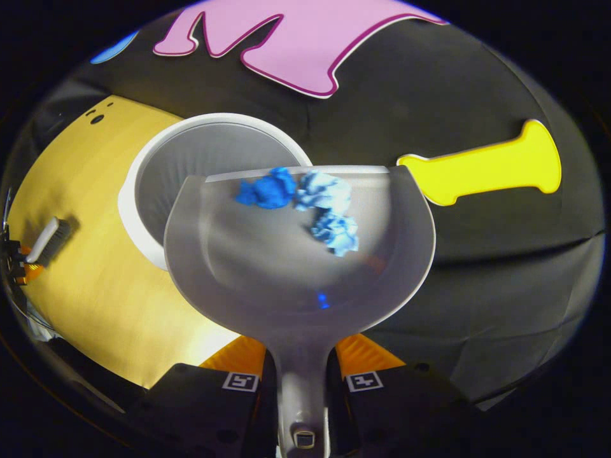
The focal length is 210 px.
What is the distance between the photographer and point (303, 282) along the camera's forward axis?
16.3 centimetres

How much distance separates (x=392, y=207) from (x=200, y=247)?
0.183 m

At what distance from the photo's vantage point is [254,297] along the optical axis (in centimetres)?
15.1

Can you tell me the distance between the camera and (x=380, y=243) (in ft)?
0.574

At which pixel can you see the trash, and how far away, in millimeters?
[303,203], 182 millimeters

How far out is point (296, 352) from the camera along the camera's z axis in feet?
0.335

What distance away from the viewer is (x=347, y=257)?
6.69 inches

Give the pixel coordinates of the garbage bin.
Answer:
(195, 159)

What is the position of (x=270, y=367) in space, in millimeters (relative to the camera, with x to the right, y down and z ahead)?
(-17, 83, 82)

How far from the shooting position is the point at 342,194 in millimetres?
181

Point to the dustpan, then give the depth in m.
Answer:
[297,267], 0.168 m

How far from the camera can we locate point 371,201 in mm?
187

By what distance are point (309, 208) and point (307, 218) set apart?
0.011 meters

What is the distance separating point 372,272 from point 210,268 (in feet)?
0.453

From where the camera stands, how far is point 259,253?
0.169m

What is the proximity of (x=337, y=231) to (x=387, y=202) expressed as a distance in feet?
0.205

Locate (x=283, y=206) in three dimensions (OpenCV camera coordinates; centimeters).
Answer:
(-2.0, -2.3, 18.2)
